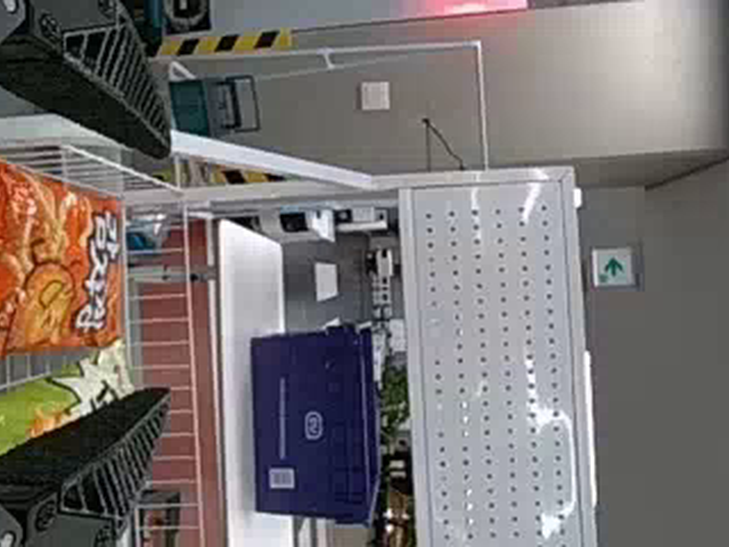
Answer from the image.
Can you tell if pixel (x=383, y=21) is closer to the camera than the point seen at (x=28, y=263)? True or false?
false

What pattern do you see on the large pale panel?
The panel is covered with rows of small, dark, evenly spaced holes.

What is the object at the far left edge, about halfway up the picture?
It is an orange-red snack bag with pictures of food on it.

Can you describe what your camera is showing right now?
The view is turned sideways and shows snack bags by a white wire rack between two dark gripper fingers, with a dark blue crate, a perforated pale panel and a green arrow sign beyond.

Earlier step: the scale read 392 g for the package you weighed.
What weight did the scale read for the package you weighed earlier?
The scale read 392 g.

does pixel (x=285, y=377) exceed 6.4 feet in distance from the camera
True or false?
false

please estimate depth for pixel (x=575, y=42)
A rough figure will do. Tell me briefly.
7 feet.

